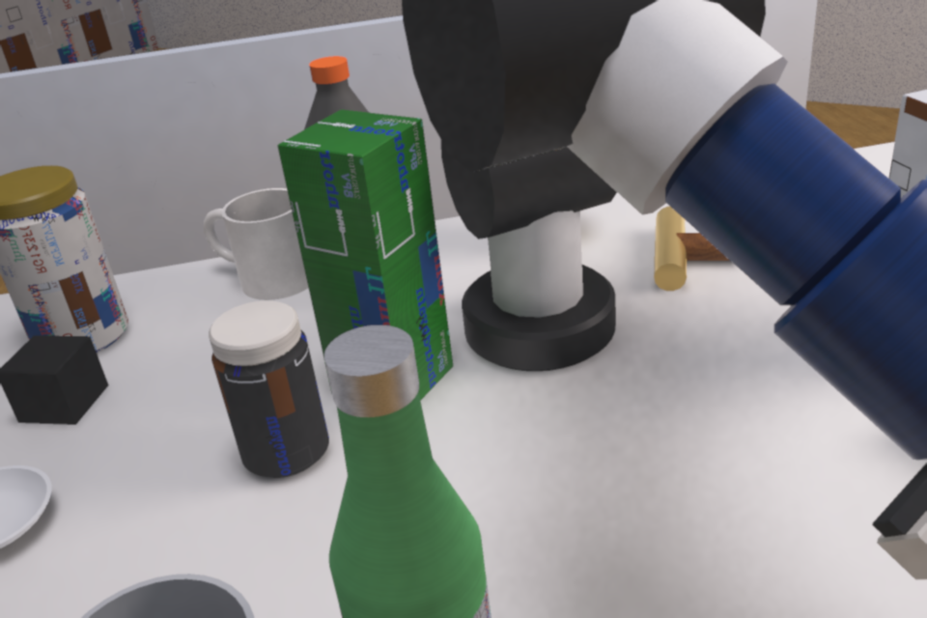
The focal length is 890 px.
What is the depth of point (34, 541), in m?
0.567
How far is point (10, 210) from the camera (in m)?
0.673
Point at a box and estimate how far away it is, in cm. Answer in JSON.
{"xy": [370, 232], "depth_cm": 56.2}
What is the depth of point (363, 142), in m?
0.553
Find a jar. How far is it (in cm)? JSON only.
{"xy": [268, 388], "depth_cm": 55.1}
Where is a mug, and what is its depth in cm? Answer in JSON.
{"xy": [261, 243], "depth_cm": 77.3}
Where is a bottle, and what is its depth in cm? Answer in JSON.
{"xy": [396, 493], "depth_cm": 31.1}
